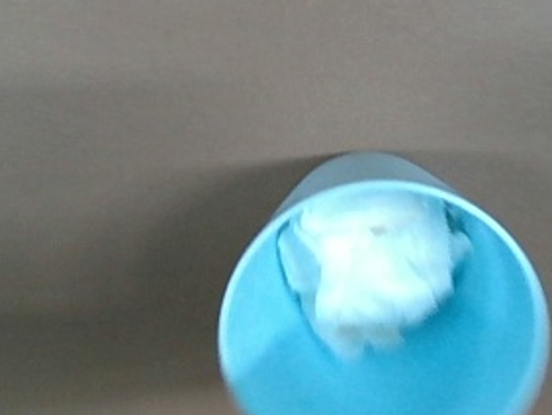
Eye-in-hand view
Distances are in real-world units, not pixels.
[request] How long would a straight line from point 359,345 to point 116,296 be?
[reply] 88 millimeters.
[request] How long would a straight line from point 55,271 to point 34,374 be?
[reply] 40 millimeters.
[request] How long would a straight line from point 161,253 to point 329,218 be?
[reply] 66 millimeters.
[request] Identify whichever of point 251,343 and point 161,253 lies farther from the camera.
[reply] Point 161,253.
[request] Does point 55,271 appear closer to the camera than point 329,218 in this picture? Write 1 for yes and 0 for no.
[reply] 0
[request] depth from camera for point 34,374
[reply] 280 millimeters.
[request] Could you estimate how far point 359,345 is from the camera?
[reply] 236 millimeters.
